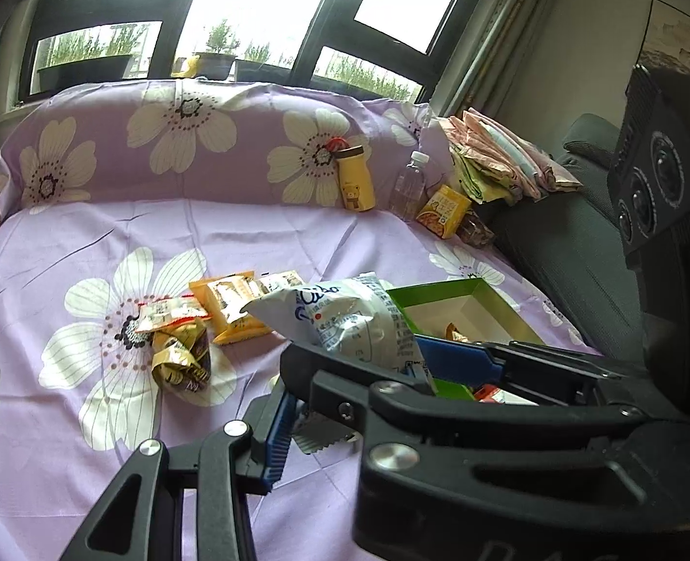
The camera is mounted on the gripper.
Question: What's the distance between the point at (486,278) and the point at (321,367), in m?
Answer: Around 0.644 metres.

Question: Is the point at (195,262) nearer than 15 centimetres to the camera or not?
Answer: No.

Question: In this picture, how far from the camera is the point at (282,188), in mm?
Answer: Around 590 millimetres.

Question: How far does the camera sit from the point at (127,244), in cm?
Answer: Around 33.2 centimetres.

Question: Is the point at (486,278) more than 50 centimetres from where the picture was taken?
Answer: Yes.

